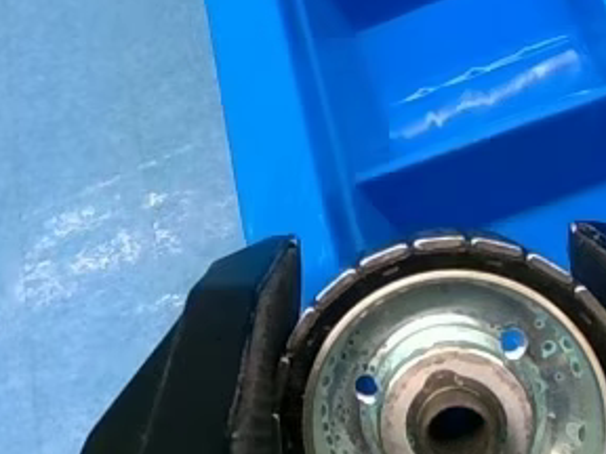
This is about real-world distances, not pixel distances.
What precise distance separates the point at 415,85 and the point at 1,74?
0.129m

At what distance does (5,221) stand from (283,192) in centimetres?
12.7

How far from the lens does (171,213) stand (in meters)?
0.206

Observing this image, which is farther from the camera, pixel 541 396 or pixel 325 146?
pixel 325 146

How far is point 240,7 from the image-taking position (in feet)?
0.457

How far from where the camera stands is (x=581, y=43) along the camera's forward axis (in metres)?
0.176

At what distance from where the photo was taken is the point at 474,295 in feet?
0.295

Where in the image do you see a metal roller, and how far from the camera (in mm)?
[459, 421], 88 mm

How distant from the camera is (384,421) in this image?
8.9 cm

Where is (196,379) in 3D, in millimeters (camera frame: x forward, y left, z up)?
(76, 9, -14)

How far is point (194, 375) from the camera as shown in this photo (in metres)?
0.077

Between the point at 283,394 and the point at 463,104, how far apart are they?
0.116m

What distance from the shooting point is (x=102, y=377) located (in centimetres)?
19.9

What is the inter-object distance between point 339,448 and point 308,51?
78 mm

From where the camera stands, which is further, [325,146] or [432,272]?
[325,146]

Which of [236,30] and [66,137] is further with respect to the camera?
[66,137]

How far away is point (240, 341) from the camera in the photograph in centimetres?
8.0

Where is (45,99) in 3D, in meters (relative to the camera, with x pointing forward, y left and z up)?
(0.237, 0.073, 0.036)
